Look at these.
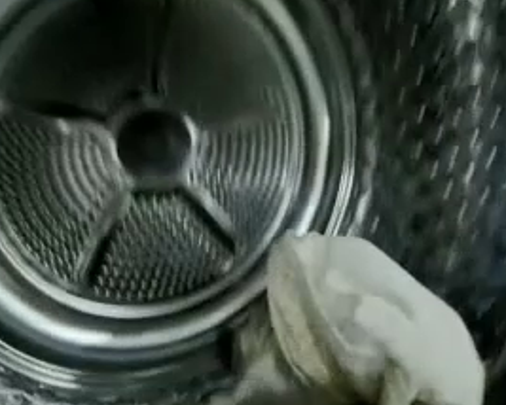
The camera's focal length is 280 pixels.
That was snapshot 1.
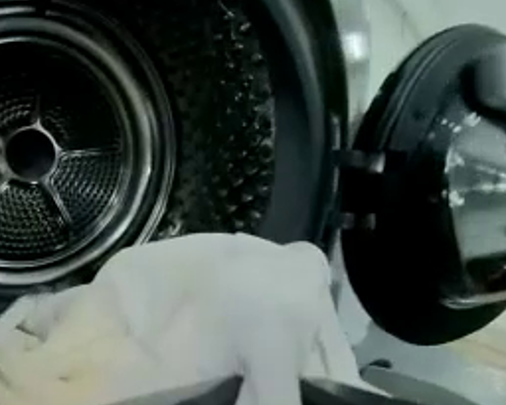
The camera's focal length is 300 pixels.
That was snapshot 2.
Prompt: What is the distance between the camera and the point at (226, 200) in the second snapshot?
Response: 56.1 centimetres

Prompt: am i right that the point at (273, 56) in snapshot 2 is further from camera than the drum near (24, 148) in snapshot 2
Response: no

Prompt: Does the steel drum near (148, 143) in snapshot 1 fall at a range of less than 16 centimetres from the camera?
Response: no

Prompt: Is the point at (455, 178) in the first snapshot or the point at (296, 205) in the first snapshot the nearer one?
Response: the point at (455, 178) in the first snapshot

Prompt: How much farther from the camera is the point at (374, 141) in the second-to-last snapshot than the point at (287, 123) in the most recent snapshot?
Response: 11.0 centimetres

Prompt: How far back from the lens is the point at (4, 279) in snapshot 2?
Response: 44.3 centimetres

